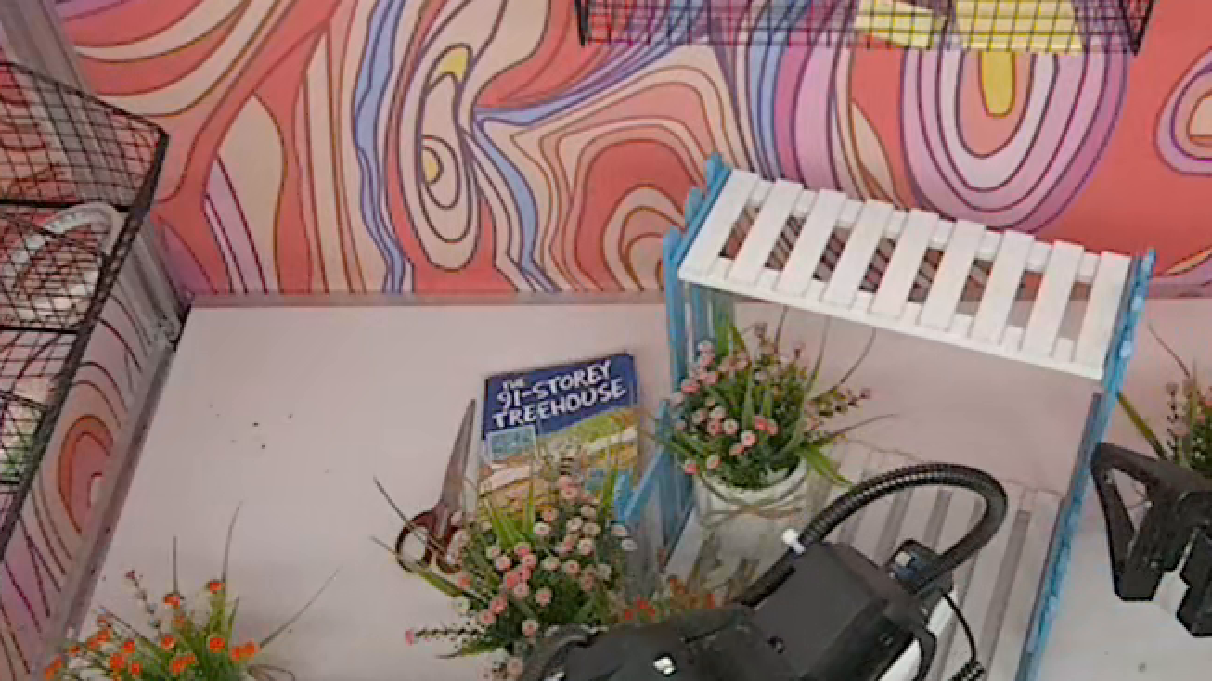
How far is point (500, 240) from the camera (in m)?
1.216
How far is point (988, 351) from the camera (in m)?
0.827
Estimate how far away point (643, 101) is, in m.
1.114
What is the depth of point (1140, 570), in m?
0.588
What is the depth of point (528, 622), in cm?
84.7
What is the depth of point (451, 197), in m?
1.182
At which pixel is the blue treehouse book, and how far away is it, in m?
(539, 427), 1.110 m
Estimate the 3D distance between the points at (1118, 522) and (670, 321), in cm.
37.9
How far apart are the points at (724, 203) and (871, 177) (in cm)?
31.0
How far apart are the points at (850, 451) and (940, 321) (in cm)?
27.4
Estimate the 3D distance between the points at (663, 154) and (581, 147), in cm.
6.9
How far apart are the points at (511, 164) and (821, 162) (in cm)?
26.5
